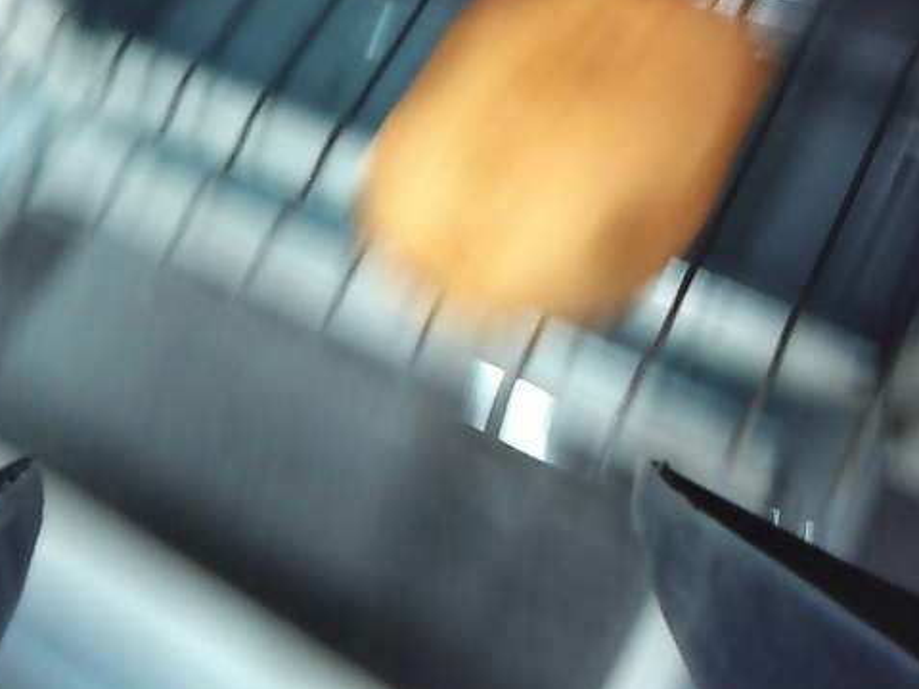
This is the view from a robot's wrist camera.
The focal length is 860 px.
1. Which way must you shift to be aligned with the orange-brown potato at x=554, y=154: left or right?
Right.
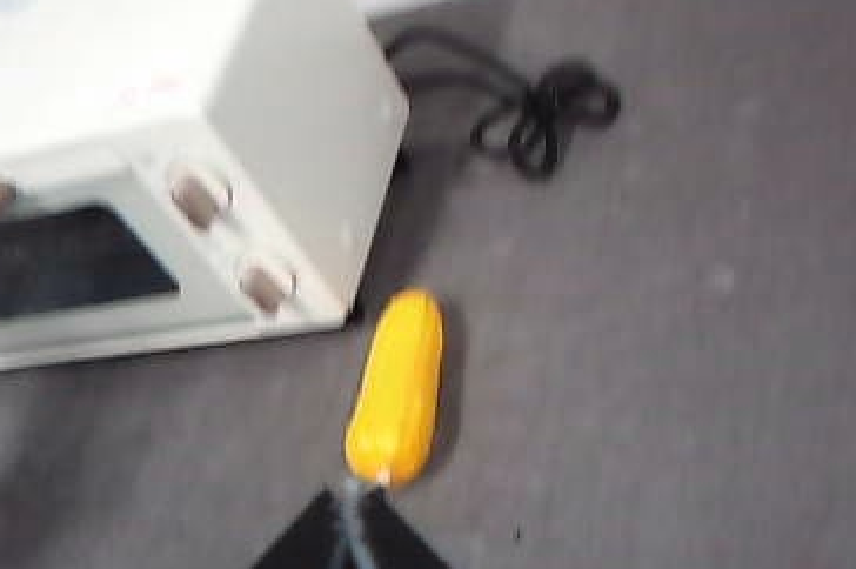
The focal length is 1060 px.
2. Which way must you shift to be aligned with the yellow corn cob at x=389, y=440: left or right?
Right.
